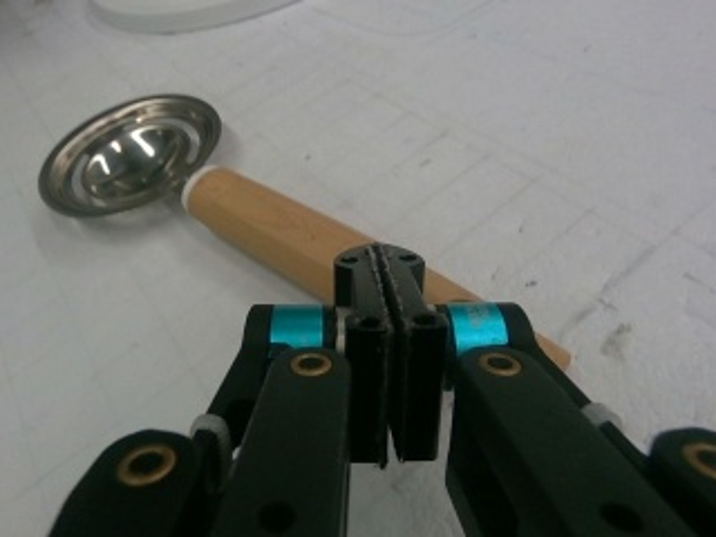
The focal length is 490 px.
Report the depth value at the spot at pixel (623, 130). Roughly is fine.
Close to 17 centimetres.

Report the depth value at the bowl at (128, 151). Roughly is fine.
Close to 20 centimetres.

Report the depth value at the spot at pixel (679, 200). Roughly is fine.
Close to 14 centimetres.

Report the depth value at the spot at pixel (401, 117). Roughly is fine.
Close to 19 centimetres.

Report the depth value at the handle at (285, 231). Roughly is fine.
Close to 14 centimetres.

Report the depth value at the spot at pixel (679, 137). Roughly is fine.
Close to 16 centimetres.

